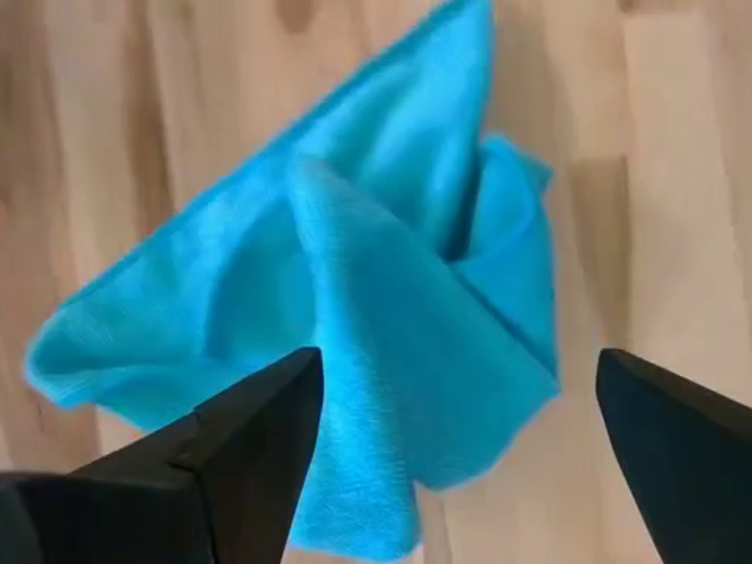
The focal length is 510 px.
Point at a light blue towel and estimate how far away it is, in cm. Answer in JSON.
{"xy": [362, 249], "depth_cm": 17.8}
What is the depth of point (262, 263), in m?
0.219
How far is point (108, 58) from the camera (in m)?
0.223
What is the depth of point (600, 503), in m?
0.245
